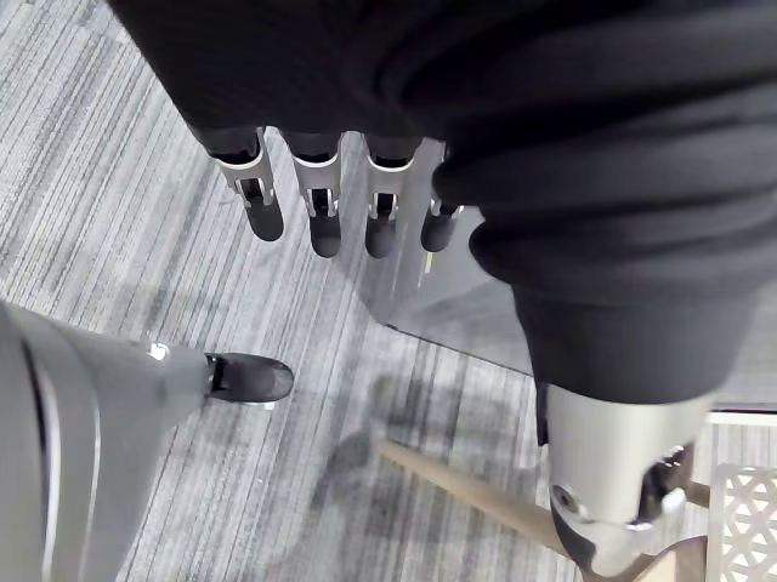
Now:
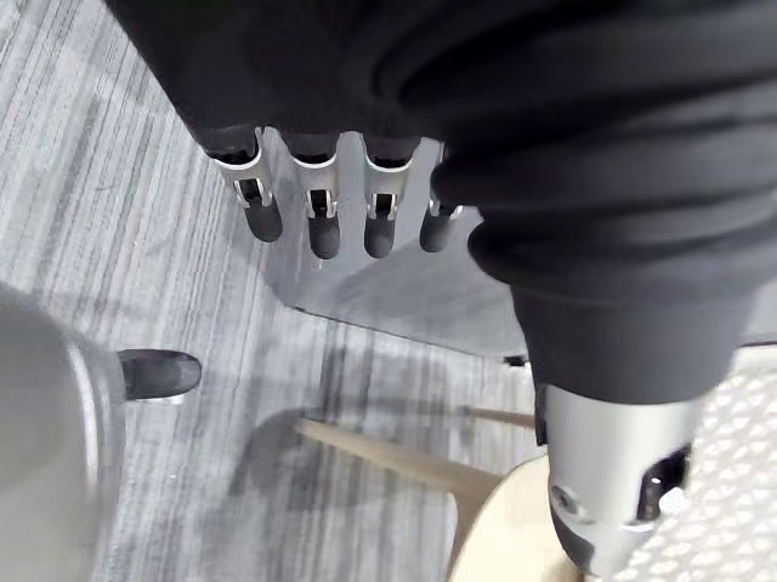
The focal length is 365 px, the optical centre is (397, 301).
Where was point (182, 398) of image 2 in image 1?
[274, 405]
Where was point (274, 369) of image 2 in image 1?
[362, 385]
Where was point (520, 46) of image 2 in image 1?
on the gripper
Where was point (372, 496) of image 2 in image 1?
[455, 536]
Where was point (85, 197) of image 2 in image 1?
[209, 209]
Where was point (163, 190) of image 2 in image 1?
hidden
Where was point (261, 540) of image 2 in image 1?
[337, 561]
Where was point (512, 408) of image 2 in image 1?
hidden
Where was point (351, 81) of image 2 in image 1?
on the gripper
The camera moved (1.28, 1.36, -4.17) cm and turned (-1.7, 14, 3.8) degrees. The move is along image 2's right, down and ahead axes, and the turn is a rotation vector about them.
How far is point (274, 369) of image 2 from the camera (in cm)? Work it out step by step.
In image 1: (362, 385)
Lens distortion: small
Corrected for the turn = (362, 385) rotated by (1.7, -14, -3.8) degrees = (274, 383)
Disparity in y = 383 - 369 = 14 px
Pixels from centre = 383 - 301 = 82 px
Depth = (focal length · move down - pixels from centre · move ahead) / disparity = (365 · 1.36 - 82 · (-4.17)) / 14 = (496.4 - (-341.94)) / 14 = 838.34 / 14 = 59.9 cm
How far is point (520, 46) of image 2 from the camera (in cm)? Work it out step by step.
In image 1: it moves with the camera, so can't triangulate
Depth by eye ≈ 4.6 cm
